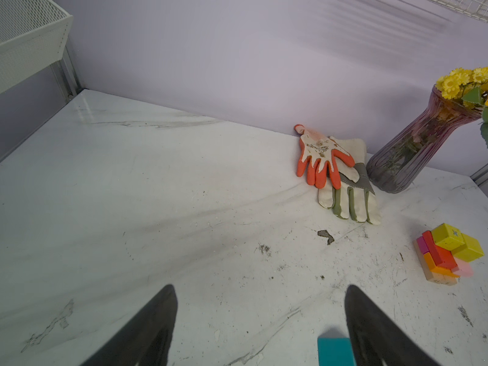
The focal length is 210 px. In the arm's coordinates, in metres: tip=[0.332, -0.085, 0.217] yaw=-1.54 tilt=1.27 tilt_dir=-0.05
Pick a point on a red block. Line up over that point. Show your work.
Red block: pixel (442, 256)
Spot straight below the gripper: (215, 363)
Error right in the picture ≈ 0.365 m
Error up in the picture ≈ 0.136 m
Picture right, in the arm's axes = (cos(yaw), sin(yaw)) = (cos(-1.54), sin(-1.54)) = (0.031, -1.000)
Picture up, in the arm's axes = (-sin(yaw), cos(yaw)) = (1.000, 0.031)
Move = error right · picture right + error up · picture up = 0.365 · (0.031, -1.000) + 0.136 · (1.000, 0.031) = (0.147, -0.361) m
New position = tip + move = (0.332, -0.085) + (0.147, -0.361) = (0.479, -0.446) m
Distance to move = √(0.147² + (-0.361)²) = 0.390 m
Already lined up (within 0.02 m)? 0.390 ≥ 0.02, so no
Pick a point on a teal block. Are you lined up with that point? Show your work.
Teal block: pixel (334, 348)
Spot straight below the gripper: (215, 363)
Error right in the picture ≈ 0.141 m
Error up in the picture ≈ 0.014 m
Picture right, in the arm's axes = (cos(yaw), sin(yaw)) = (cos(-1.54), sin(-1.54)) = (0.031, -1.000)
Picture up, in the arm's axes = (-sin(yaw), cos(yaw)) = (1.000, 0.031)
Move = error right · picture right + error up · picture up = 0.141 · (0.031, -1.000) + 0.014 · (1.000, 0.031) = (0.018, -0.141) m
New position = tip + move = (0.332, -0.085) + (0.018, -0.141) = (0.350, -0.226) m
Distance to move = √(0.018² + (-0.141)²) = 0.142 m
Lined up (within 0.02 m)? 0.142 ≥ 0.02, so no
